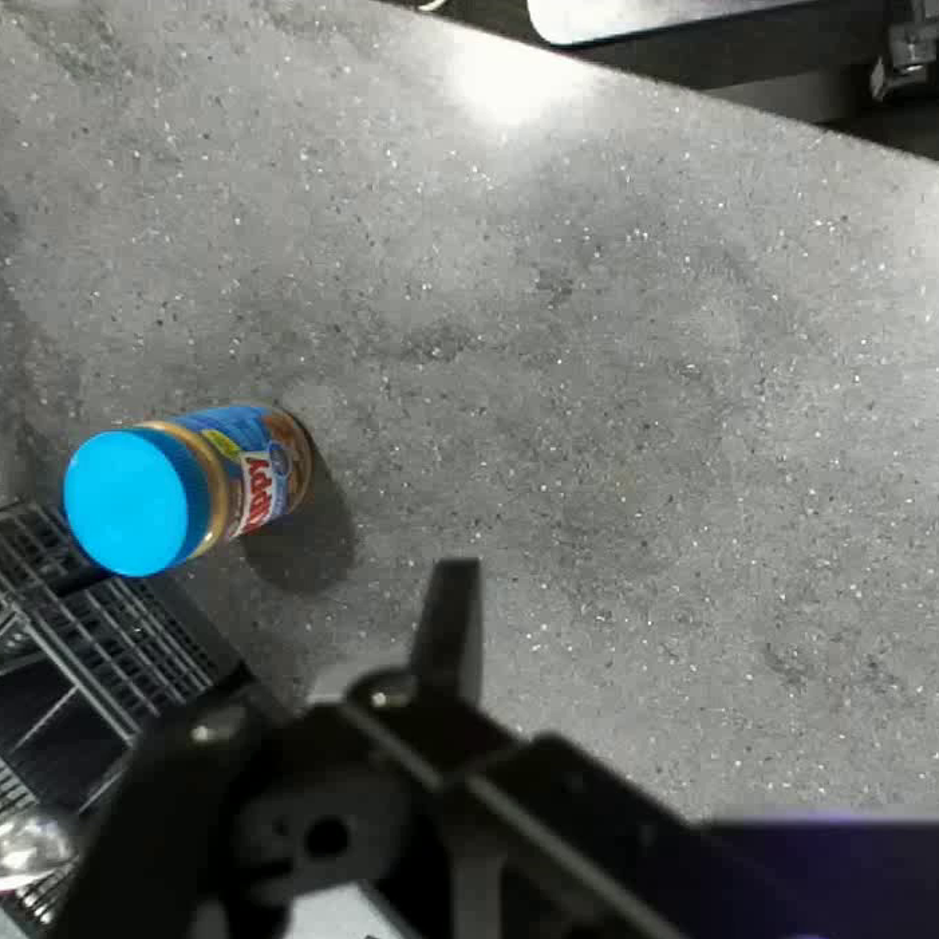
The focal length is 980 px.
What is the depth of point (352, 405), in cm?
58.5
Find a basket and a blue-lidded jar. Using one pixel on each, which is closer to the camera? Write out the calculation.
Basket: pixel (110, 636), depth ~ 55.3 cm
Blue-lidded jar: pixel (127, 504), depth ~ 47.4 cm
Compare the depths: 47.4 < 55.3
Closer to the camera: blue-lidded jar
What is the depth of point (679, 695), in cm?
57.6
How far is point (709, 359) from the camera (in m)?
0.535
